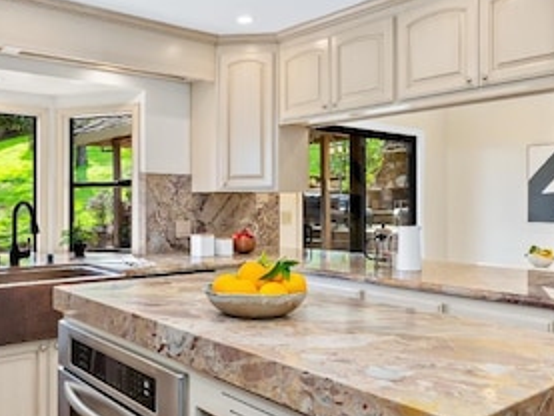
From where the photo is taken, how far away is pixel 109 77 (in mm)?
3668

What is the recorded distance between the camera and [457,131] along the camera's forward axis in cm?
590

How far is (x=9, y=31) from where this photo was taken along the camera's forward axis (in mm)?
2995

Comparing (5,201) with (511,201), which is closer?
(5,201)

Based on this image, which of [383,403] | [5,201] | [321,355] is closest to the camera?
[383,403]

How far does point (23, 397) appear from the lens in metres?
2.76

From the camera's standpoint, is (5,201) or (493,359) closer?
(493,359)

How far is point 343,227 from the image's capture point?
16.8 ft

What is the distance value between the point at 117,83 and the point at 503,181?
357 centimetres

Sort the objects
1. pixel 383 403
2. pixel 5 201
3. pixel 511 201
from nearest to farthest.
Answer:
1. pixel 383 403
2. pixel 5 201
3. pixel 511 201

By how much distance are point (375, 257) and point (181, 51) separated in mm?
1886

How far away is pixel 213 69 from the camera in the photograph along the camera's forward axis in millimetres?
4034

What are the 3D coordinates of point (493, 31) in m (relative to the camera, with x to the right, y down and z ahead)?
(0.99, -0.83, 2.92)

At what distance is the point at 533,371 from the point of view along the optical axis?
1177 mm

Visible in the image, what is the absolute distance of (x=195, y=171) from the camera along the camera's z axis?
4160 mm

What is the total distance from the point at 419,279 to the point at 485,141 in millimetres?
3005

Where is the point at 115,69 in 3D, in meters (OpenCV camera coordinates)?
(-1.04, -0.88, 3.61)

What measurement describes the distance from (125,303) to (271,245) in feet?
9.02

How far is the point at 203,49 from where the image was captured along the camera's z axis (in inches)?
156

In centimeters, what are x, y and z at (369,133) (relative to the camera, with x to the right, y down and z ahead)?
(76, -65, 527)

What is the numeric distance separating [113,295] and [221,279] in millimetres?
491

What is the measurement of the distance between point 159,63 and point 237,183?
959mm
